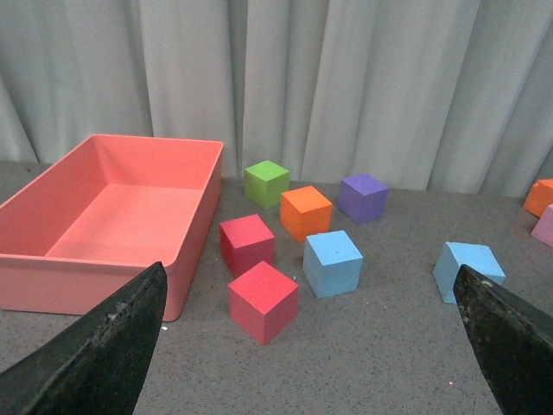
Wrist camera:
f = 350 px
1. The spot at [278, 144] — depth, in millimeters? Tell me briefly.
The spot at [278, 144] is at a depth of 695 millimeters.
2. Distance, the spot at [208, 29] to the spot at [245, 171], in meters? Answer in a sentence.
The vector from the spot at [208, 29] to the spot at [245, 171] has a length of 0.251 meters.
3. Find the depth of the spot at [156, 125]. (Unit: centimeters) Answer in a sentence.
Relative to the camera, the spot at [156, 125] sits at a depth of 69.9 centimeters.
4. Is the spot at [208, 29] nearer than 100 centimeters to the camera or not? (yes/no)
Yes.
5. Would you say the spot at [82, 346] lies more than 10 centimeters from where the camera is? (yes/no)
No.
